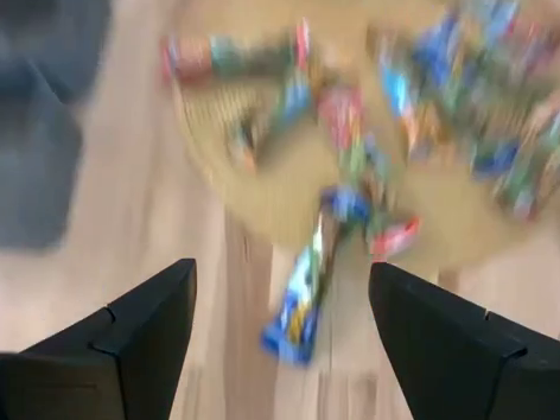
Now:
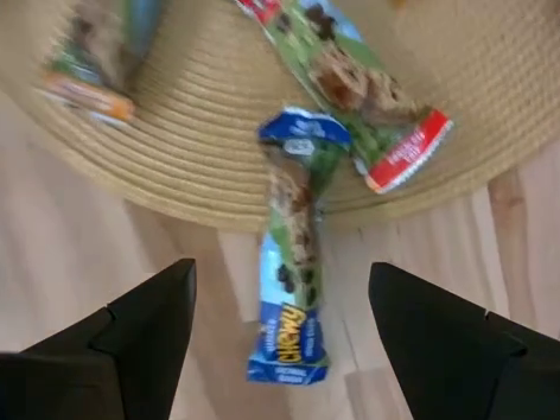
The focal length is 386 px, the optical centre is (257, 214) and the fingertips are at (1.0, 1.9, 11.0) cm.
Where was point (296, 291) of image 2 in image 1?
[312, 290]
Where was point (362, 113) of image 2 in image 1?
[377, 206]
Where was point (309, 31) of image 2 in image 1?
[361, 157]
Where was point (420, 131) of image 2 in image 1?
[406, 228]
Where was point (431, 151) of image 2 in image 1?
[410, 241]
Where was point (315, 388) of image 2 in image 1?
[296, 374]
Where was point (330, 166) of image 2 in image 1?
[352, 226]
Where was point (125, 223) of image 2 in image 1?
[221, 225]
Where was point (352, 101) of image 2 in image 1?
[374, 198]
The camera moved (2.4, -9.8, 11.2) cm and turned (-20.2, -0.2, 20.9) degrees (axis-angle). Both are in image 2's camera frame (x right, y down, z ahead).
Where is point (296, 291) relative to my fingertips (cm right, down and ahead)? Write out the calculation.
Match in image 1: (312, 290)
Lens distortion: small
Without the rotation = (312, 290) rotated by (20.2, 0.2, -20.9) degrees = (312, 130)
Parallax in y = 130 - 291 = -161 px
Pixels from centre = 130 - 214 = -84 px
Depth = (focal length × move down - pixels from centre × move ahead) / parallax = (386 × (-9.8) - (-84) × 11.2) / (-161) = (-3782.8 - (-940.8)) / (-161) = -2842 / (-161) = 17.7 cm
Right of the camera = (x - centre x) × depth / focal length = (296 - 257) × 17.7 / 386 = 1.8 cm
Down from the camera = (y - centre y) × depth / focal length = (291 - 214) × 17.7 / 386 = 3.5 cm
From the fingertips = (right, down, depth) - fingertips = (1.8, 3.5, 17.7) - (1.0, 1.9, 11.0) = (0.8, 1.6, 6.7) cm
Between the fingers? no
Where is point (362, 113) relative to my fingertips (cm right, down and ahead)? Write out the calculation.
Match in image 1: (377, 206)
Lens distortion: small
Without the rotation = (377, 206) rotated by (20.2, 0.2, -20.9) degrees = (352, 17)
Parallax in y = 17 - 113 = -96 px
Pixels from centre = 17 - 214 = -197 px
Depth = (focal length × move down - pixels from centre × move ahead) / parallax = (386 × (-9.8) - (-197) × 11.2) / (-96) = (-3782.8 - (-2206.4)) / (-96) = -1576.4 / (-96) = 16.4 cm
Right of the camera = (x - centre x) × depth / focal length = (362 - 257) × 16.4 / 386 = 4.5 cm
Down from the camera = (y - centre y) × depth / focal length = (113 - 214) × 16.4 / 386 = -4.3 cm
From the fingertips = (right, down, depth) - fingertips = (4.5, -4.3, 16.4) - (1.0, 1.9, 11.0) = (3.5, -6.2, 5.4) cm
Between the fingers? no
